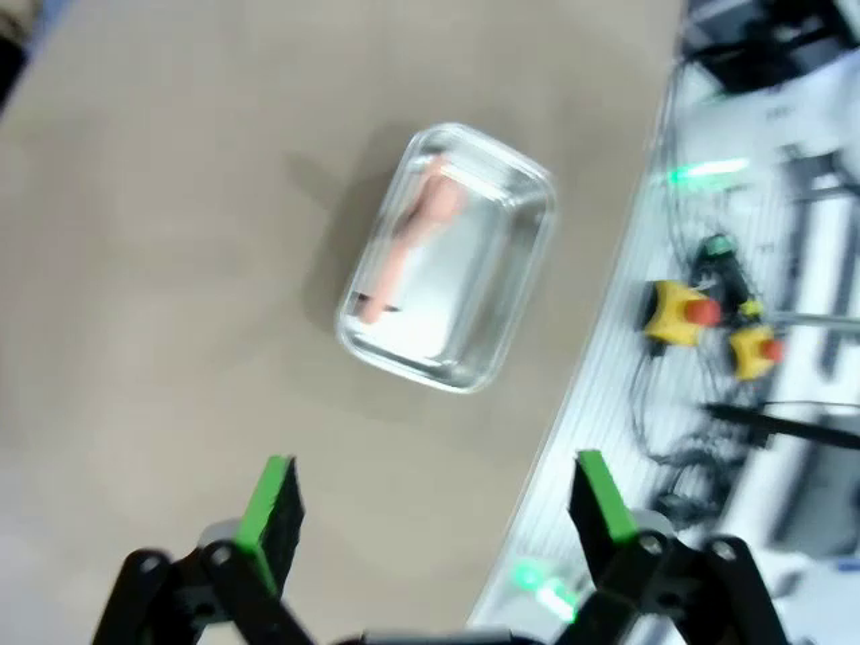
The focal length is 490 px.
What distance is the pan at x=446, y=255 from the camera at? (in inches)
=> 16.2 in
